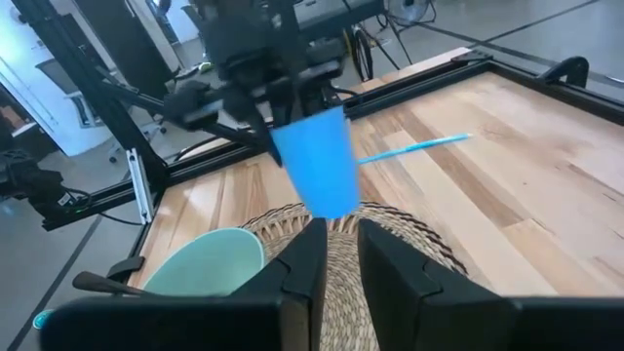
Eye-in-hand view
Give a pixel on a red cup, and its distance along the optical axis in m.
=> No red cup in view.
